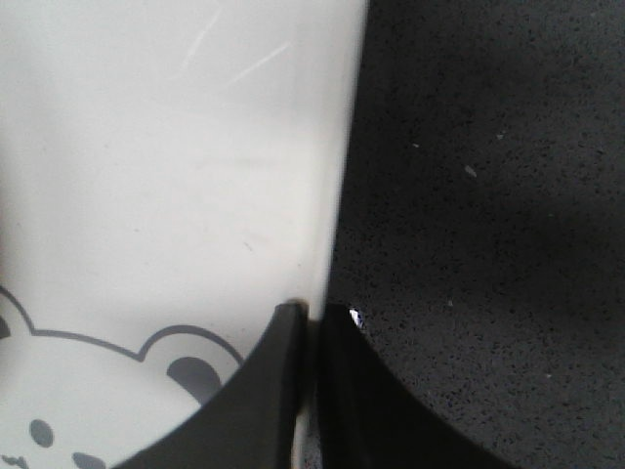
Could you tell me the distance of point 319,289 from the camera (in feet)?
0.450

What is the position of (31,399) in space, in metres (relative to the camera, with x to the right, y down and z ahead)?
(-0.095, 0.061, 0.165)

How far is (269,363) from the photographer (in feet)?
0.286

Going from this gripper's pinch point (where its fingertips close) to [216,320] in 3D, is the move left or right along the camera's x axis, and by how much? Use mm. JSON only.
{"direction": "left", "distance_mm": 29}

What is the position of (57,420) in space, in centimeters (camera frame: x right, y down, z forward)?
(-8.7, 6.9, 16.7)

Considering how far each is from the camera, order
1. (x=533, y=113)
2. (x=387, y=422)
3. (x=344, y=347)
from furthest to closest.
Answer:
1. (x=533, y=113)
2. (x=344, y=347)
3. (x=387, y=422)

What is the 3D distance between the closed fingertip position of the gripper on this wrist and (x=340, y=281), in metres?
0.146

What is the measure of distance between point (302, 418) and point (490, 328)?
4.32 inches

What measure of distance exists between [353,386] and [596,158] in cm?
22.1

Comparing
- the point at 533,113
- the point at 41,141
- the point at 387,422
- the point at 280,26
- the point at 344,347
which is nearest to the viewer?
the point at 387,422

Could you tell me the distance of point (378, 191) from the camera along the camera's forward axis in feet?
0.855

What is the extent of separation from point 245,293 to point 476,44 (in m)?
0.194

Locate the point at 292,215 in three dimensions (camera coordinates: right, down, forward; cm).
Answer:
(-0.5, -0.1, 13.5)

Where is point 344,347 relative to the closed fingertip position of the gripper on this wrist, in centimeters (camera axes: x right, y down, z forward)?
(0.6, -0.5, -2.7)

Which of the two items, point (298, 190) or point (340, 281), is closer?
point (298, 190)

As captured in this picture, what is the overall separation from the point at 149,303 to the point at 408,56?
0.189 meters

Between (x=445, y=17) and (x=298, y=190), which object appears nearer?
(x=298, y=190)

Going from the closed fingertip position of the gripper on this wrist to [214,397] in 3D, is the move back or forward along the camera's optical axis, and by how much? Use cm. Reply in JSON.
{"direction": "back", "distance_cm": 4.4}

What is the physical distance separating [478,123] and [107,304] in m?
0.195

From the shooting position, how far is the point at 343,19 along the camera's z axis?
0.137 meters

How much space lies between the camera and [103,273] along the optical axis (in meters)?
0.150

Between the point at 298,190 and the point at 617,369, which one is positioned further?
the point at 617,369

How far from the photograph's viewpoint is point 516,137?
0.813ft

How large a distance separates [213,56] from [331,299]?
17.0cm

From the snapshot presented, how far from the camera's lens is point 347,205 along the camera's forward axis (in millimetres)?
264

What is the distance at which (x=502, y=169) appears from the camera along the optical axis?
24.9 centimetres

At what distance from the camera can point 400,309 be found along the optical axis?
0.261 meters
